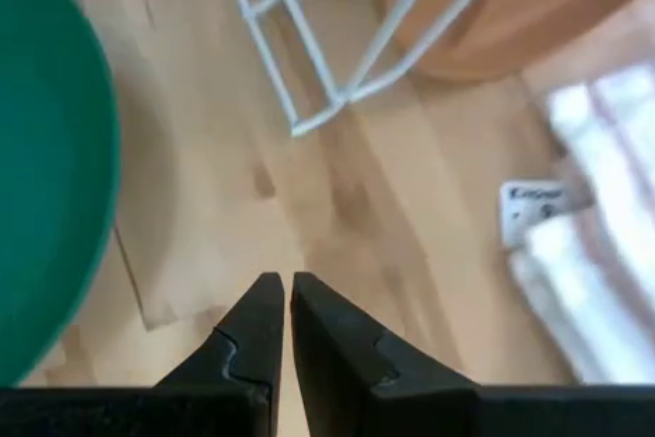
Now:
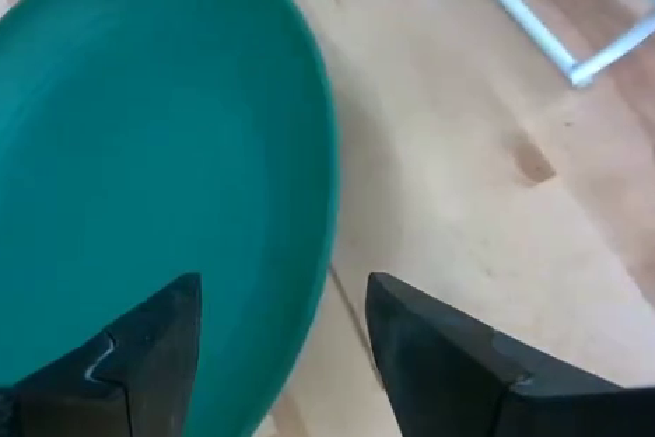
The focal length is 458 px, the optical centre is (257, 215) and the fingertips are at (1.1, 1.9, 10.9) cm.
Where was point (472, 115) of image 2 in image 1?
[232, 141]
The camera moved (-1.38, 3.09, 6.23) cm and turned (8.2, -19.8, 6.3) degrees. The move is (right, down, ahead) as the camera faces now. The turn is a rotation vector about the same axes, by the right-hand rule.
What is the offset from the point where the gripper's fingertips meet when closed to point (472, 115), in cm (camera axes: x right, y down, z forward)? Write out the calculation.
Same point in image 1: (232, 141)
Lens distortion: small
Without the rotation = (232, 141) rotated by (-8.2, 19.8, -6.3) degrees = (389, 200)
Shift in y = 200 - 115 = 85 px
Pixels from centre = 200 - 215 = -15 px
Depth = (focal length · move down - pixels from centre · move ahead) / shift = (458 · 3.09 - (-15) · 6.23) / 85 = (1415.22 - (-93.45)) / 85 = 1508.67 / 85 = 17.7 cm
Right of the camera = (x - centre x) · depth / focal length = (472 - 257) · 17.7 / 458 = 8.3 cm
Down from the camera = (y - centre y) · depth / focal length = (115 - 215) · 17.7 / 458 = -3.9 cm
From the fingertips = (right, down, depth) - fingertips = (8.3, -3.9, 17.7) - (1.1, 1.9, 10.9) = (7.2, -5.8, 6.8) cm
Between the fingers? no
